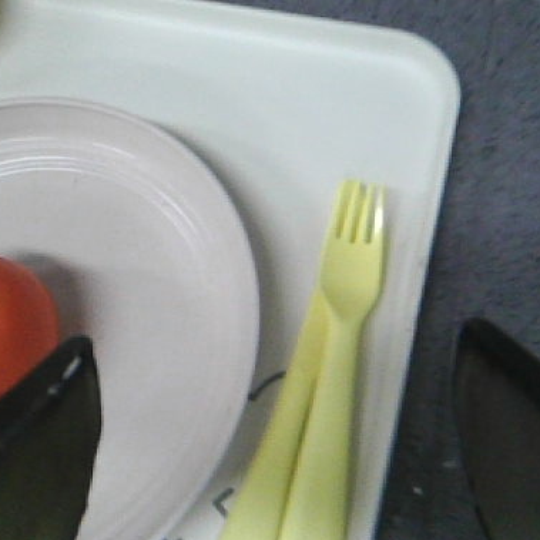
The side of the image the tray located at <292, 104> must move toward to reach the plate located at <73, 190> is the left.
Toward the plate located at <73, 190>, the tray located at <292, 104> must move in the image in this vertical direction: down.
